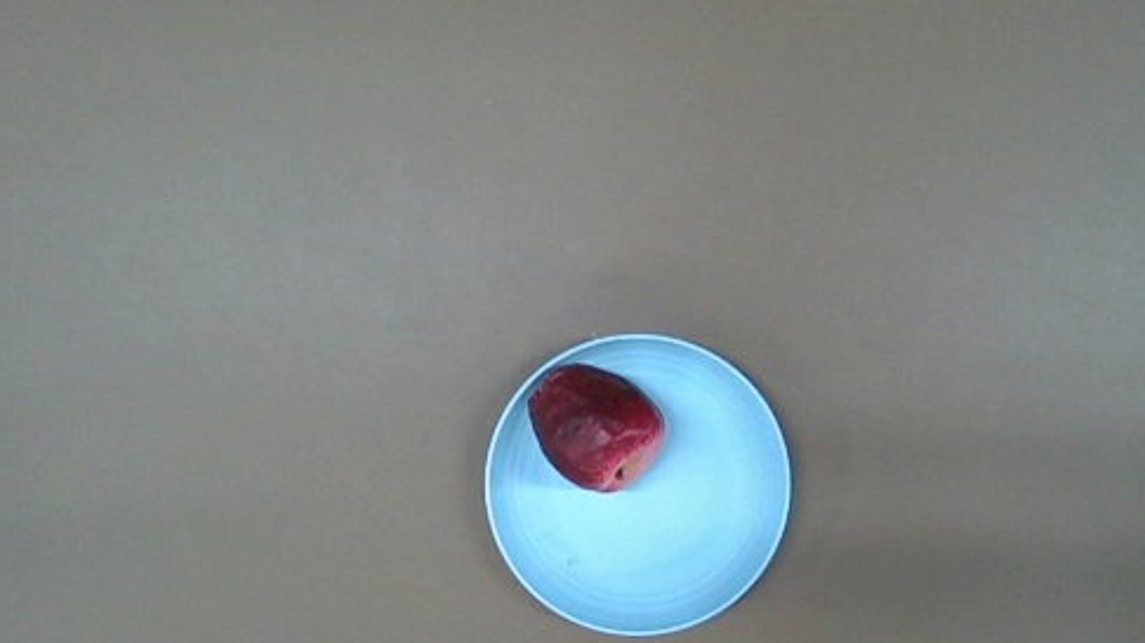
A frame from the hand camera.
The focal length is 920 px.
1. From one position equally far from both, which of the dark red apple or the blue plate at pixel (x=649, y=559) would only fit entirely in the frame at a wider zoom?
the blue plate
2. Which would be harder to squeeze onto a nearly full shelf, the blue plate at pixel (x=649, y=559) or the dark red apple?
the blue plate
